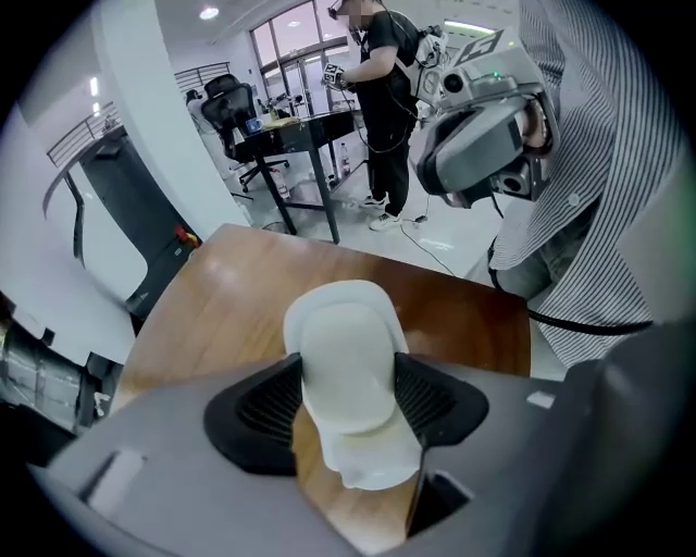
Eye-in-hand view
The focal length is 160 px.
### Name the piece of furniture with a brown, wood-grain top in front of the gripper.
A wooden table

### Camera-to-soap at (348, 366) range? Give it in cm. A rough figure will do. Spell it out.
nine centimetres

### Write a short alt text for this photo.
A gripper holds a smooth white object over a wooden table in a bright room, with a person in black standing in the background.

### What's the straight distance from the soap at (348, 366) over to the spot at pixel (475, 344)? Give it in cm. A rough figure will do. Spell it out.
sixteen centimetres

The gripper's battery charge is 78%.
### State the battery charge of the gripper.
The gripper's battery charge is 78%.

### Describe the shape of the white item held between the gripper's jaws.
It is a rounded, elongated oval.

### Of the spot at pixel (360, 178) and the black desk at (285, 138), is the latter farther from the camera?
no

